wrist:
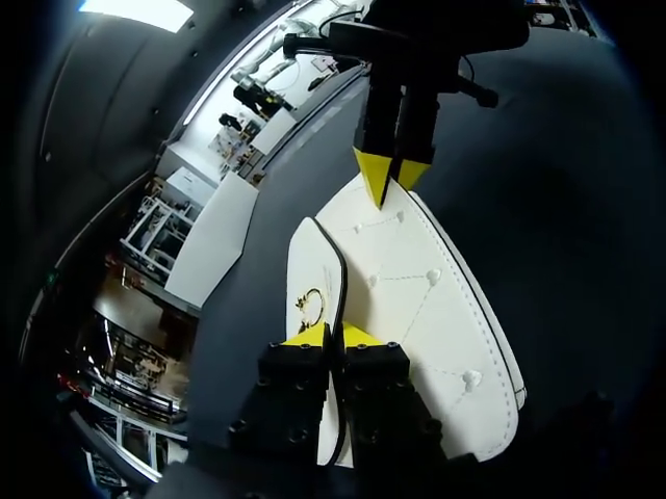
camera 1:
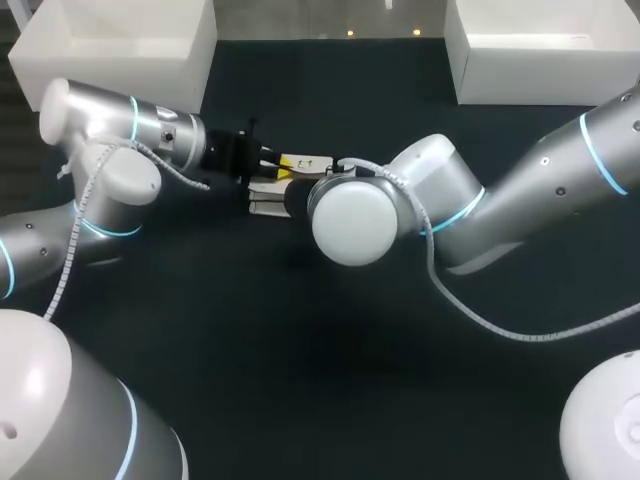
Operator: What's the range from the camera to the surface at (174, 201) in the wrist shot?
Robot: 373.2 cm
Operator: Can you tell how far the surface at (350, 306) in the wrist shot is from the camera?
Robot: 13.0 cm
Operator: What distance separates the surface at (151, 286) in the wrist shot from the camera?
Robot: 223.9 cm
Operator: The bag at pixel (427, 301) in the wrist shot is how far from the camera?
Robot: 9.0 cm
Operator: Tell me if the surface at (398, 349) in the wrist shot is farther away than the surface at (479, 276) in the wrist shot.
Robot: no
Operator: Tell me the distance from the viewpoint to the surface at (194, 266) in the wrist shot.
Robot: 51.5 cm
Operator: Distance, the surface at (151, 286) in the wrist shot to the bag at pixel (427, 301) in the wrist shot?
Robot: 336.2 cm
